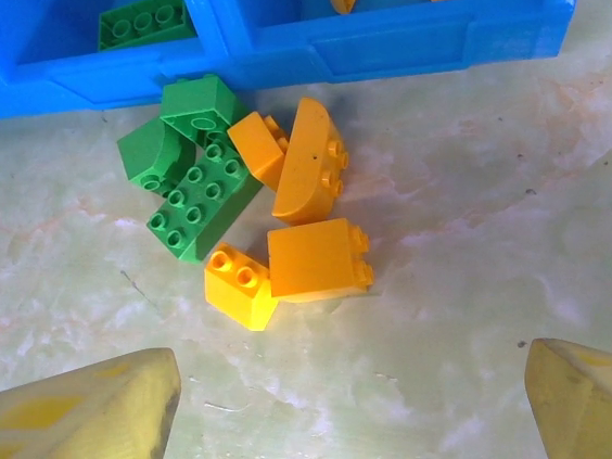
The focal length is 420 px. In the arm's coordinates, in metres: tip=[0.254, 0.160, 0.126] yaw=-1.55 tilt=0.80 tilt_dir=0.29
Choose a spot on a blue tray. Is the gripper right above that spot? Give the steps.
Blue tray: at (352, 47)
Going straight down, the gripper lands at: (415, 351)
Error right in the picture ≈ -0.014 m
Error up in the picture ≈ 0.136 m
Picture right, in the arm's axes = (cos(yaw), sin(yaw)) = (cos(-1.55), sin(-1.55)) = (0.021, -1.000)
Picture up, in the arm's axes = (-sin(yaw), cos(yaw)) = (1.000, 0.021)
Move = error right × picture right + error up × picture up = -0.014 × (0.021, -1.000) + 0.136 × (1.000, 0.021) = (0.136, 0.017) m
New position = tip + move = (0.254, 0.160) + (0.136, 0.017) = (0.390, 0.177) m
Length of the move = √(0.136² + 0.017²) = 0.137 m
Lined up (within 0.02 m)? 0.137 ≥ 0.02, so no
